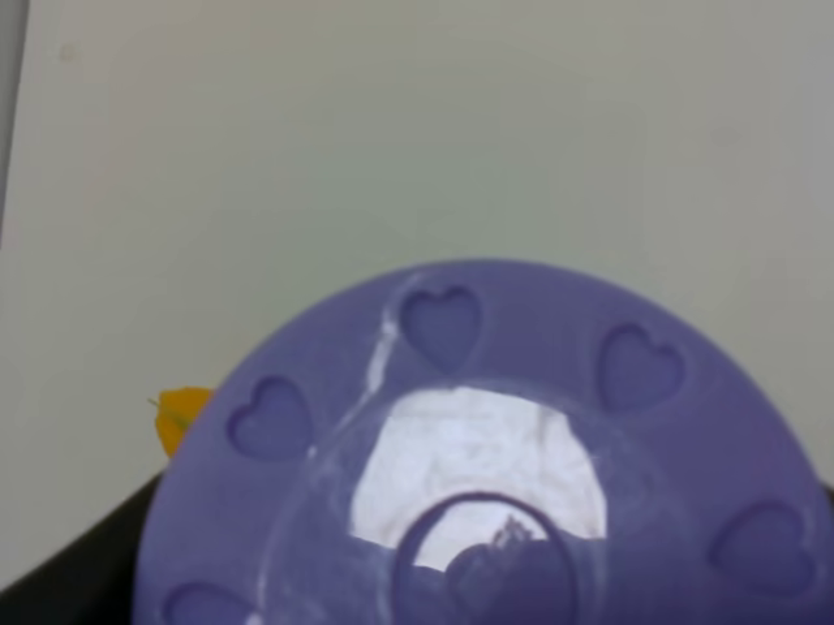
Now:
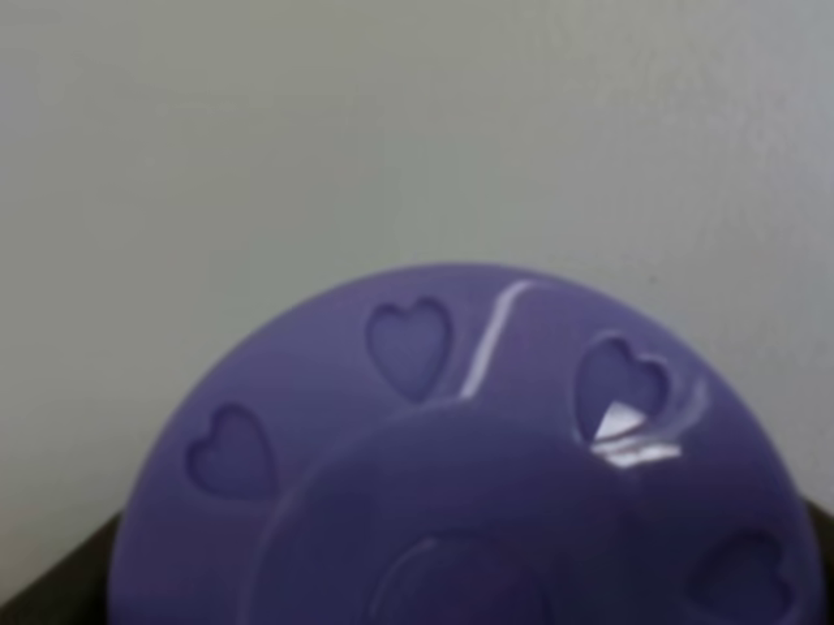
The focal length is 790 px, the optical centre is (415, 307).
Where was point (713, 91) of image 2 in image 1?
[663, 126]
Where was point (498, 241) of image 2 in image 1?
[587, 222]
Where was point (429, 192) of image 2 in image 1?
[550, 212]
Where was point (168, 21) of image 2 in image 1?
[415, 179]
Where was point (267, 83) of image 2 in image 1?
[465, 190]
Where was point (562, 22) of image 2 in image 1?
[588, 119]
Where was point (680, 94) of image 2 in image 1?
[649, 132]
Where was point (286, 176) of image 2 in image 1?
[484, 227]
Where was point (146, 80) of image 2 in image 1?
[412, 207]
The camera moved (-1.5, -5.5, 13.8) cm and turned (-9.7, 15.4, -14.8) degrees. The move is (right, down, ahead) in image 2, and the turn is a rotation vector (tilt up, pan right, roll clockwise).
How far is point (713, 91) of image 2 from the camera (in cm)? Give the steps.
In image 1: (663, 126)
Lens distortion: small
With the camera's turn undone = (663, 126) rotated by (9.7, -15.4, 14.8) degrees = (505, 37)
Parallax in x = 505 - 713 = -208 px
Pixels from centre = 505 - 415 = 90 px
Depth = (focal length · move right - pixels from centre · move ahead) / parallax = (790 · (-1.5) - 90 · 13.8) / (-208) = (-1185 - 1242) / (-208) = -2427 / (-208) = 11.7 cm
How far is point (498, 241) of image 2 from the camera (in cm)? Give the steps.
In image 1: (587, 222)
Lens distortion: small
With the camera's turn undone = (587, 222) rotated by (9.7, -15.4, 14.8) degrees = (409, 108)
Parallax in y = 108 - 241 = -133 px
Pixels from centre = 108 - 307 = -199 px
Depth = (focal length · move down - pixels from centre · move ahead) / parallax = (790 · (-5.5) - (-199) · 13.8) / (-133) = (-4345 - (-2746.2)) / (-133) = -1598.8 / (-133) = 12.0 cm
